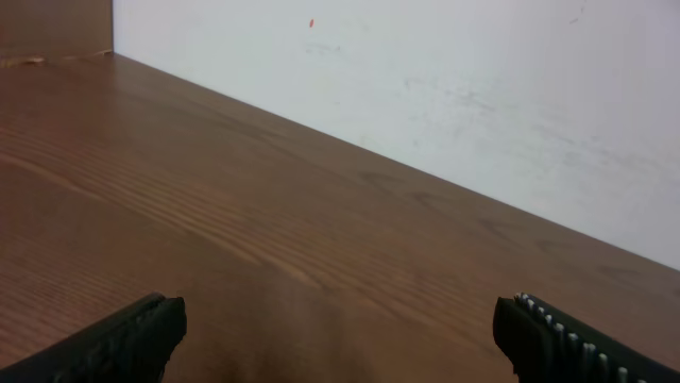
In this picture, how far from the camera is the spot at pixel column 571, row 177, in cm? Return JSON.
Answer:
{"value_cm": 57.4}
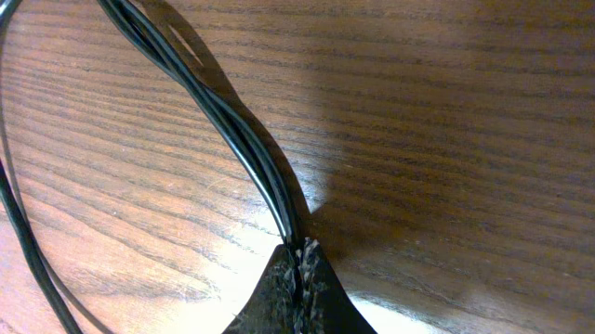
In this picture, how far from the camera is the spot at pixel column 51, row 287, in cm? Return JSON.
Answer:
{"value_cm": 14.1}
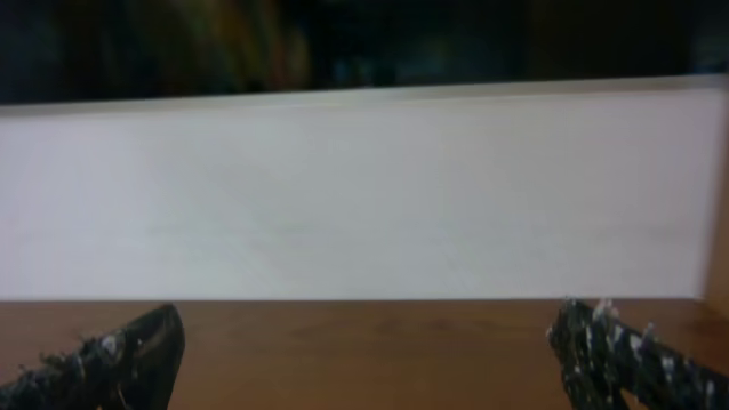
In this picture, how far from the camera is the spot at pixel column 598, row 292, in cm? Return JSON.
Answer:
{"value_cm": 67.6}
